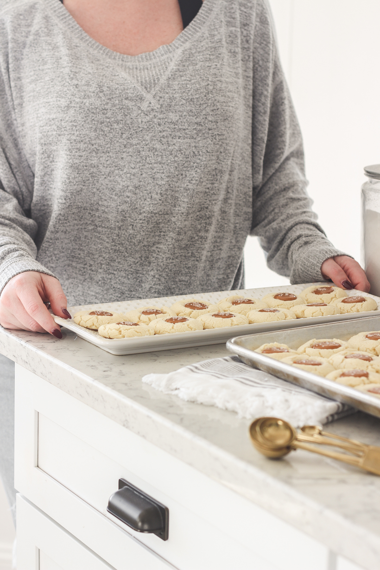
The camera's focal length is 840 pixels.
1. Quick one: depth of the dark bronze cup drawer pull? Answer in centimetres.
99.7
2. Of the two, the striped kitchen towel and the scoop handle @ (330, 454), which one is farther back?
striped kitchen towel
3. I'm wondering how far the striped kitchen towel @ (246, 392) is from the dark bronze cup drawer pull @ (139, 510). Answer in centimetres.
19.2
